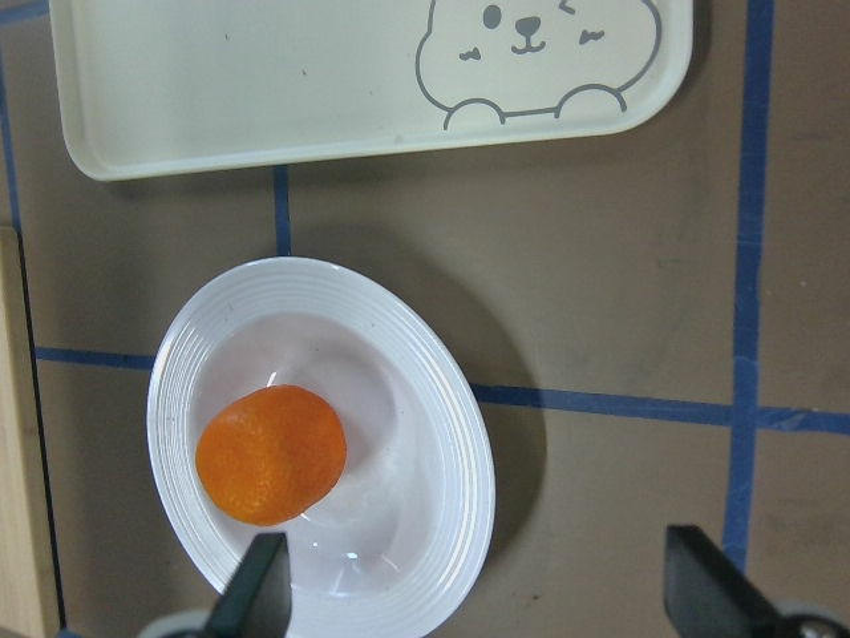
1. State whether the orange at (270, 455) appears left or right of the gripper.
left
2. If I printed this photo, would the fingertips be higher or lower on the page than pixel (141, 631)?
higher
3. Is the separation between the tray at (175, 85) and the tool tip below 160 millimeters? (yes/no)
no
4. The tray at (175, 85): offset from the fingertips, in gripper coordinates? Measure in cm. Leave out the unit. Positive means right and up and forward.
[-16.4, 17.9, 22.6]
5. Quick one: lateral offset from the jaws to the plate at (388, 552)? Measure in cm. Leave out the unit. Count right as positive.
-3.5
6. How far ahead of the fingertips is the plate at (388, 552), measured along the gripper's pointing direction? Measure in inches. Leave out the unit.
7.1
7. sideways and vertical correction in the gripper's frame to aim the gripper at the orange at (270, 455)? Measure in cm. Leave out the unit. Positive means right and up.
[-9.0, -2.2]
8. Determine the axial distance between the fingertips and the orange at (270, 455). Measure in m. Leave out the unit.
0.142
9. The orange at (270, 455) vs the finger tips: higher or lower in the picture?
higher
